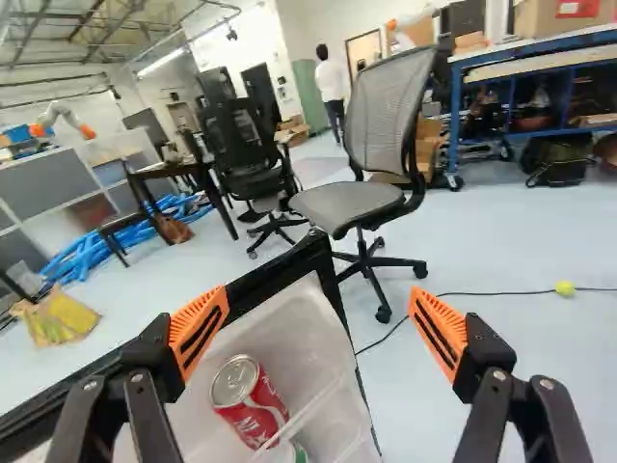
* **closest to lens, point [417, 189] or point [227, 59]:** point [417, 189]
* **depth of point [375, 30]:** 18.2 feet
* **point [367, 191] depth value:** 3.5 feet
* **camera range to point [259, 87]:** 19.2 feet
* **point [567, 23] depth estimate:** 3.9 feet
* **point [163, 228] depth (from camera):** 8.0 feet
